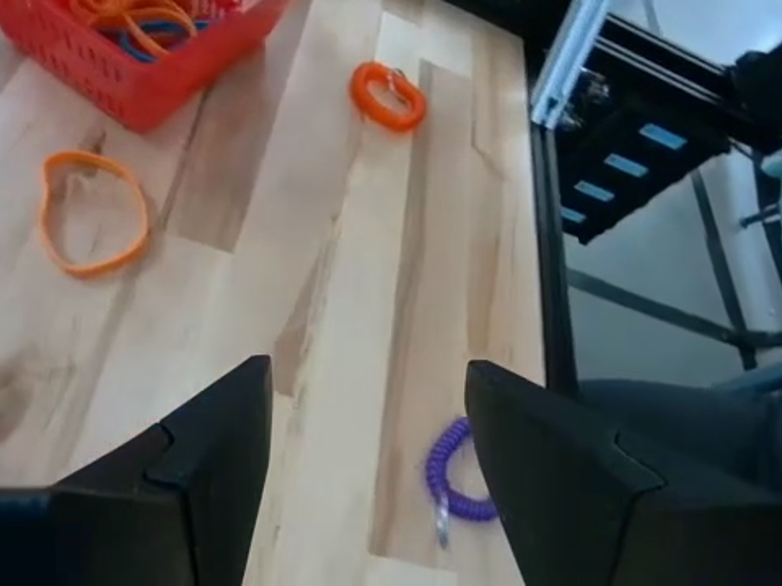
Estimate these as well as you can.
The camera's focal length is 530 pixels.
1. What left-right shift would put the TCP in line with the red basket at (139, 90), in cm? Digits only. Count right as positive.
-9.5
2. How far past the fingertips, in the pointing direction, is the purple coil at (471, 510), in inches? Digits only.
3.7
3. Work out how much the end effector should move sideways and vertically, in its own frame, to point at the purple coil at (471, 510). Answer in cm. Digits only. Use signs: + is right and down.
5.7, 11.5
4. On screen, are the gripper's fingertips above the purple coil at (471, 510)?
yes
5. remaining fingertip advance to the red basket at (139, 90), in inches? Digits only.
6.4
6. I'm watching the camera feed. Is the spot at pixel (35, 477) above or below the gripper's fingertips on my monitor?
below
